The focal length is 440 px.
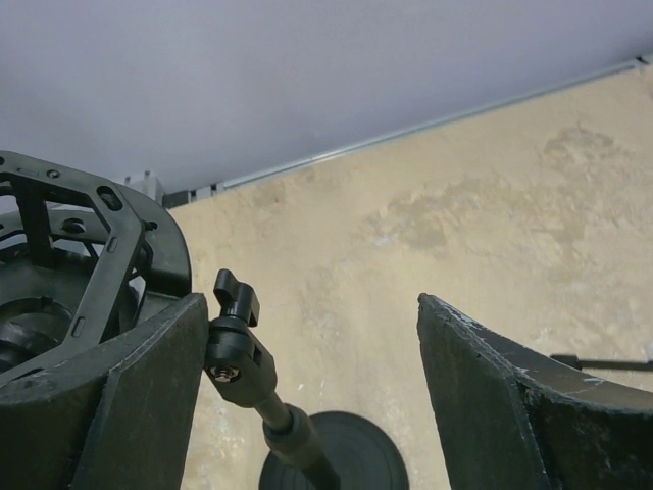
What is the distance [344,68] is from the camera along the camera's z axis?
1.840 ft

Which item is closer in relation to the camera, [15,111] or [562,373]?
[562,373]

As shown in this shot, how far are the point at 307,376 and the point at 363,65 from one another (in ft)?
1.280

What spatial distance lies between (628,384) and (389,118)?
16.83 inches

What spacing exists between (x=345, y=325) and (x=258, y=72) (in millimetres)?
329

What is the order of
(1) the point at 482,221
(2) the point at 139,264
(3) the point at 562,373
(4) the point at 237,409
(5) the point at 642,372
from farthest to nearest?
1. (1) the point at 482,221
2. (4) the point at 237,409
3. (5) the point at 642,372
4. (2) the point at 139,264
5. (3) the point at 562,373

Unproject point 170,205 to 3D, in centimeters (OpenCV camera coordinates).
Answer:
(-21.2, -5.3, 59.9)

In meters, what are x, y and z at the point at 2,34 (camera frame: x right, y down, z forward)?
(-0.343, -0.223, 0.459)

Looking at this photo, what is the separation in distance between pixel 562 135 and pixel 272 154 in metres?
0.366

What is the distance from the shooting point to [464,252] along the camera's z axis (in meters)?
0.437

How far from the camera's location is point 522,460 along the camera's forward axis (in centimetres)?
7.5

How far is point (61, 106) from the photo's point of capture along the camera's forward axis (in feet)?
1.722

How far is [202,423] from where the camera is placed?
1.226 feet

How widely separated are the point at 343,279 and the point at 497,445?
359 mm

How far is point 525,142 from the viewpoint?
52.0 centimetres

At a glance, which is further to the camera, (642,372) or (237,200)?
(237,200)

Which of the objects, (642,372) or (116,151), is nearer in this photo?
(642,372)

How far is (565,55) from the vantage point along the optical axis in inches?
23.97

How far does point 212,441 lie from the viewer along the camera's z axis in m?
0.362

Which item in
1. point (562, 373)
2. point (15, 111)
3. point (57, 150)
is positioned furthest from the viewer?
point (57, 150)

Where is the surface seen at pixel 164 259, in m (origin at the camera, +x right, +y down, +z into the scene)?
(-0.057, 0.005, 0.156)

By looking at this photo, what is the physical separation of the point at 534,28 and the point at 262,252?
1.478 feet

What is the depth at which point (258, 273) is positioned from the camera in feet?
1.545
